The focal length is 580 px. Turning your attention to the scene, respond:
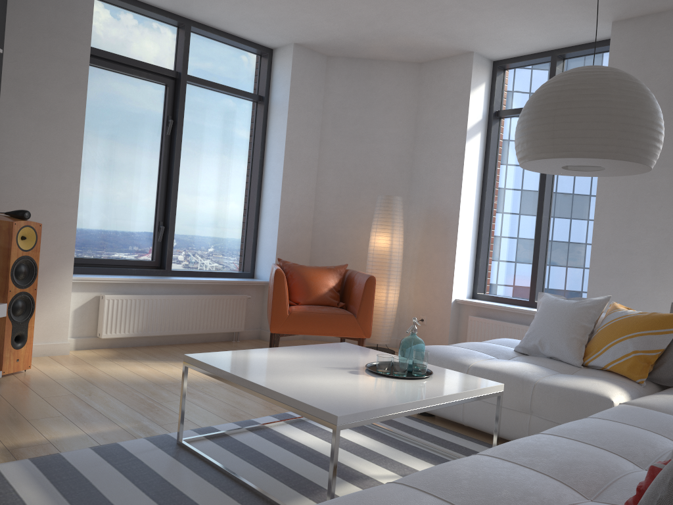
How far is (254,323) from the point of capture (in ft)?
19.4

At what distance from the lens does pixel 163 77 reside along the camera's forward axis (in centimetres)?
539

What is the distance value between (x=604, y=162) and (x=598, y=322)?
170 cm

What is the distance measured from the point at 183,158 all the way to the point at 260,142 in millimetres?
852

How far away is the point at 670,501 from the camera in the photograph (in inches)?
38.1

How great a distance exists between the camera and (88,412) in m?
3.20

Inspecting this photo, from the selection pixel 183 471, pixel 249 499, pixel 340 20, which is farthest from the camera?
pixel 340 20

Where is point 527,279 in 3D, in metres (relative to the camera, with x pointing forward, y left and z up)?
(5.60, -1.84, -0.26)

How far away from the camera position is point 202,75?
5.68 metres

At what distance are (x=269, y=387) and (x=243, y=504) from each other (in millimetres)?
446

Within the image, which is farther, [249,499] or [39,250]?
[39,250]

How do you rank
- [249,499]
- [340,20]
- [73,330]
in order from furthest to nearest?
[340,20]
[73,330]
[249,499]

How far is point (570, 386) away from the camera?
2967mm

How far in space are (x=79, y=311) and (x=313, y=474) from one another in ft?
9.71

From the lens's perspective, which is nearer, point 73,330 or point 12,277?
point 12,277

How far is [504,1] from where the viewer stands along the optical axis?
4475 millimetres

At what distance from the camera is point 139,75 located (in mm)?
5207

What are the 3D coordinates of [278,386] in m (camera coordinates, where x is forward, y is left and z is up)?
(2.36, 0.24, -0.54)

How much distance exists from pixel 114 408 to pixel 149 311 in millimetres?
1778

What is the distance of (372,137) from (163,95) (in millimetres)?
2119

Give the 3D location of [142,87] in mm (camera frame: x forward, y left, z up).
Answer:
(5282, 1754, 1492)

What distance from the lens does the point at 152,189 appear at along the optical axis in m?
5.41
